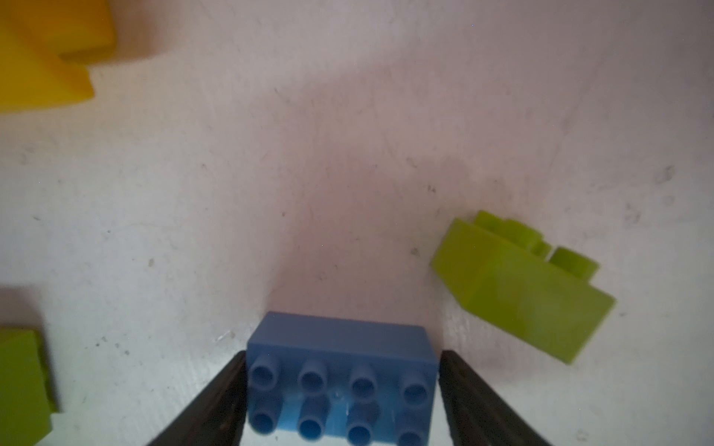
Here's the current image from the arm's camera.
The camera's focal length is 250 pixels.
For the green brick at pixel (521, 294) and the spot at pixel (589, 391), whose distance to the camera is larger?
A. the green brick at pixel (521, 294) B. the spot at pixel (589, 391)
B.
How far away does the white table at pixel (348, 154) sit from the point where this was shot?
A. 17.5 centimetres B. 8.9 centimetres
B.
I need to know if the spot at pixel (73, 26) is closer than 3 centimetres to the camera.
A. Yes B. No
B.
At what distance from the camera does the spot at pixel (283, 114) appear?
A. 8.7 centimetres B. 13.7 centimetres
A.
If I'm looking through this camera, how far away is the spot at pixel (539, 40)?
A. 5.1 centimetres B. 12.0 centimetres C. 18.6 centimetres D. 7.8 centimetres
D.
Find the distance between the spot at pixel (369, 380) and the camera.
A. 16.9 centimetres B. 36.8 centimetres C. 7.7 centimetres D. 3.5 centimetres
C.
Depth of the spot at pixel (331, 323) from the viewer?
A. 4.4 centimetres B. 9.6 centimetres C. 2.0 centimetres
B.
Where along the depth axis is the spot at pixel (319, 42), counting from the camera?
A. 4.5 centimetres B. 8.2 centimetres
B.
